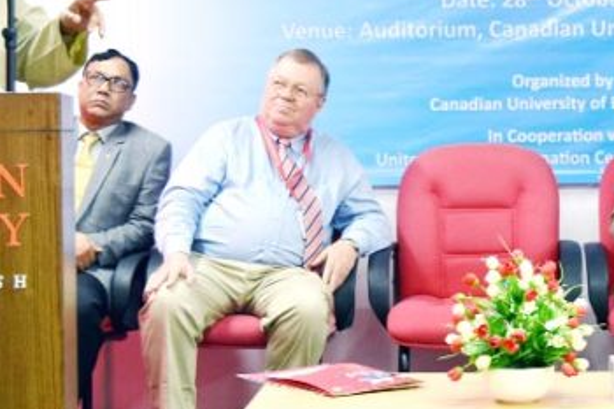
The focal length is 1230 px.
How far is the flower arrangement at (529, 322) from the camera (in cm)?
256.1
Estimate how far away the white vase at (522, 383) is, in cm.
250.4
